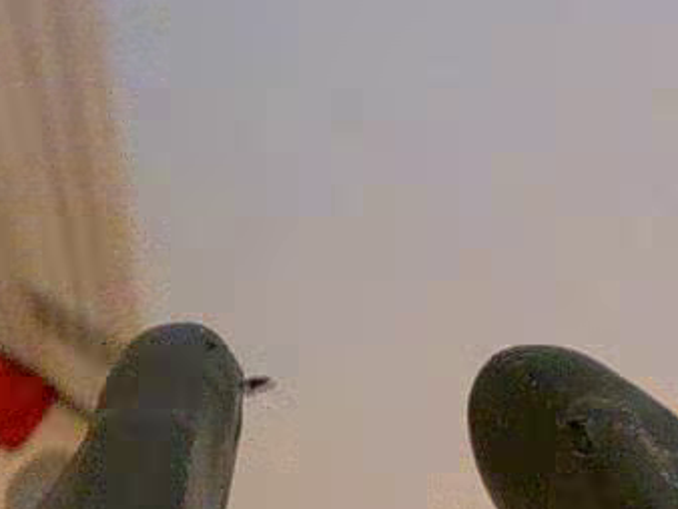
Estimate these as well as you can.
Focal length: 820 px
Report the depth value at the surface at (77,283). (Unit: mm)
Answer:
822 mm
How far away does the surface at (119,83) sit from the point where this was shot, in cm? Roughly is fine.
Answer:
61 cm
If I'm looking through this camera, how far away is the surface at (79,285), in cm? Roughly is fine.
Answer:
82 cm
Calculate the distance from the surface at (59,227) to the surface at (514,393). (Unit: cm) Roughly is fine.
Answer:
77 cm
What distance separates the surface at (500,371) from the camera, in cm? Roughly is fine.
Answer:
10 cm
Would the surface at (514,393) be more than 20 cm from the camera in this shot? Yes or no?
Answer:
no
